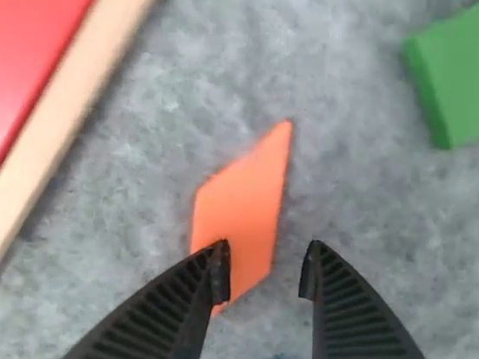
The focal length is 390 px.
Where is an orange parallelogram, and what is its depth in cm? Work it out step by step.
Location: (237, 204)
Opposite edges: (195, 201), (278, 214)
Apparent size = √((278 − 195)² + (214 − 201)²) = 84 px
Physical size ≈ 2.6 cm
Distance from the camera = focal length × physical size ÷ apparent size = 390 × 2.6 ÷ 84 = 12.1 cm
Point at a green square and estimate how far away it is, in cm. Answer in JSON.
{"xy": [463, 61], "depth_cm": 11.3}
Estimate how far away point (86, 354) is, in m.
0.080
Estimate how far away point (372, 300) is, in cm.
9.8
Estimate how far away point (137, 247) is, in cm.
12.2
